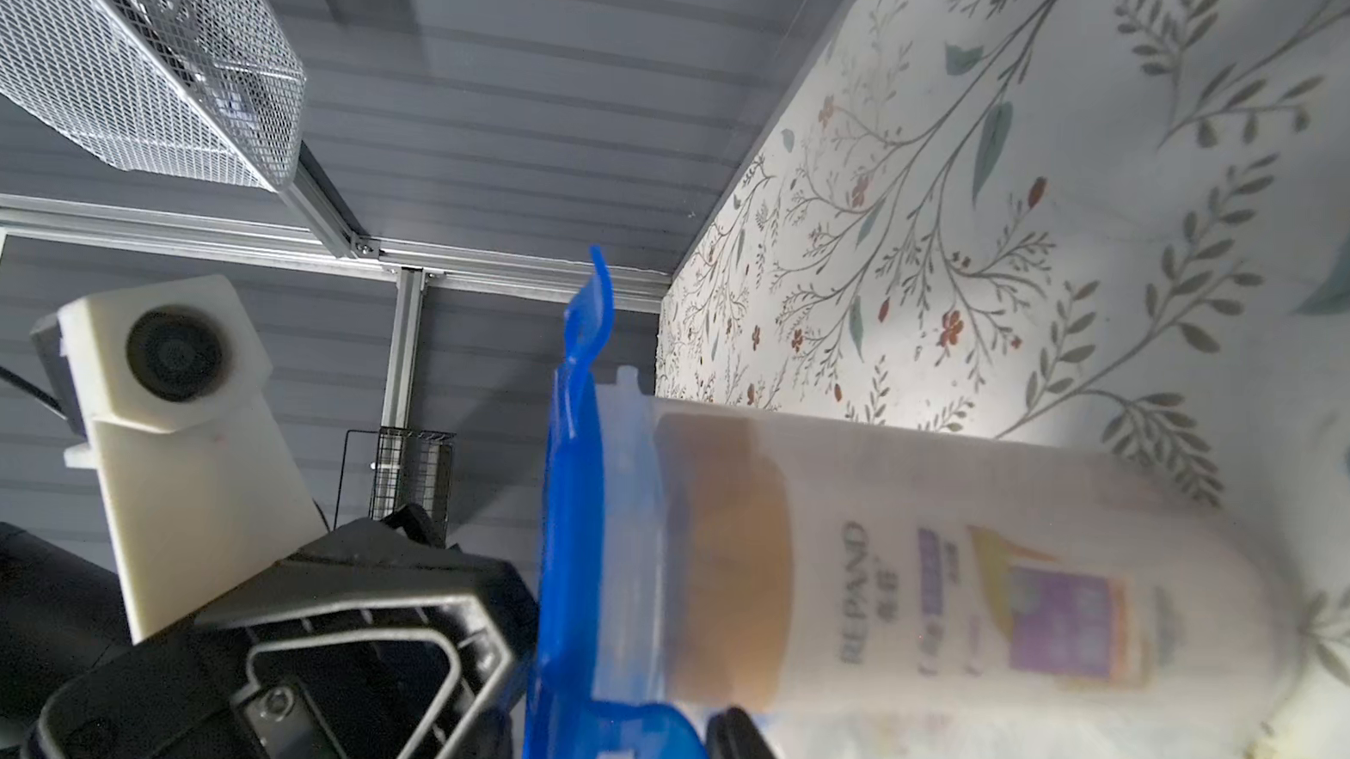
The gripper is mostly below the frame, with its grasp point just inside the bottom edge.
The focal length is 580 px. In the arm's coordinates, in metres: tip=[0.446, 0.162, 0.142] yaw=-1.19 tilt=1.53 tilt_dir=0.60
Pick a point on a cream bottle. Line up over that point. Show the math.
Cream bottle: at (978, 609)
Where the gripper would land: (799, 754)
Offset right in the image ≈ 0.018 m
Offset up in the image ≈ 0.019 m
Image right, in the arm's axes = (cos(yaw), sin(yaw)) = (cos(-1.19), sin(-1.19)) = (0.372, -0.928)
Image up, in the arm's axes = (-sin(yaw), cos(yaw)) = (0.928, 0.372)
Move = offset right * image right + offset up * image up = 0.018 * (0.372, -0.928) + 0.019 * (0.928, 0.372) = (0.024, -0.010) m
Goal = tip + move = (0.446, 0.162) + (0.024, -0.010) = (0.470, 0.152) m
Distance to move = sqrt(0.024^2 + (-0.010)^2) = 0.026 m
Lined up to begin with (within 0.02 m)? 0.026 >= 0.02, so no
